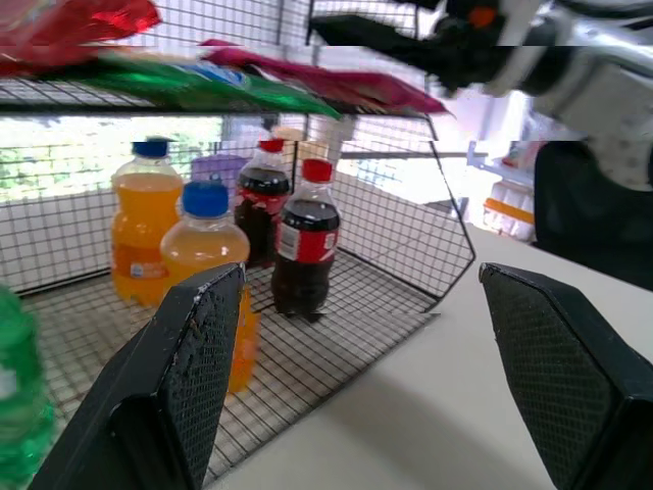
The surface at (50, 345) lies at roughly three hundred twenty-one millimetres from the camera.
Along the camera's viewing axis, the surface at (342, 277) is four hundred ninety-three millimetres out.
The surface at (380, 37) sits two hundred thirty-nine millimetres from the camera.
